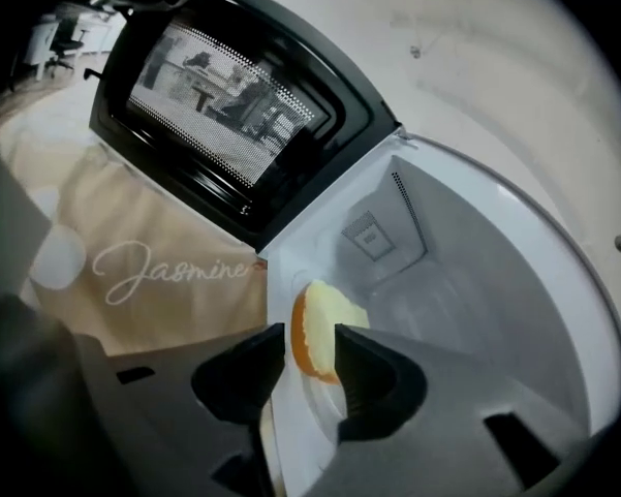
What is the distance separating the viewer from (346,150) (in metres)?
0.137

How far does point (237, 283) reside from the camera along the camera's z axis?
0.184 m

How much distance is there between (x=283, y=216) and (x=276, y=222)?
13 mm

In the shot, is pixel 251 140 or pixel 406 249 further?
pixel 406 249

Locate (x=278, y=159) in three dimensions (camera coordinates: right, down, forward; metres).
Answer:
(-0.035, -0.099, 0.157)

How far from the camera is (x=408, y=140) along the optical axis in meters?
0.122

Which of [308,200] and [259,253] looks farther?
[259,253]

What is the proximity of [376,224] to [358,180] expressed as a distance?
4.21 inches

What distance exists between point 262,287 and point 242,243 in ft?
0.227

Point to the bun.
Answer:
(328, 309)

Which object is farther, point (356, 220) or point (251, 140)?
point (356, 220)

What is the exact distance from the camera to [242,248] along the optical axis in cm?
20.8

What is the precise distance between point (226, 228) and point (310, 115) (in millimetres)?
169

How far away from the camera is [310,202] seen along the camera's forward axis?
0.171 m

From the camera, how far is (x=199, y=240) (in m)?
0.167

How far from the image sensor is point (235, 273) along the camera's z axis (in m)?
0.187

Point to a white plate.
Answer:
[329,404]

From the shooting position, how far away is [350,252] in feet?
0.930

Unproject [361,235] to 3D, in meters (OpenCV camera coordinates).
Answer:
(0.086, -0.023, 0.257)
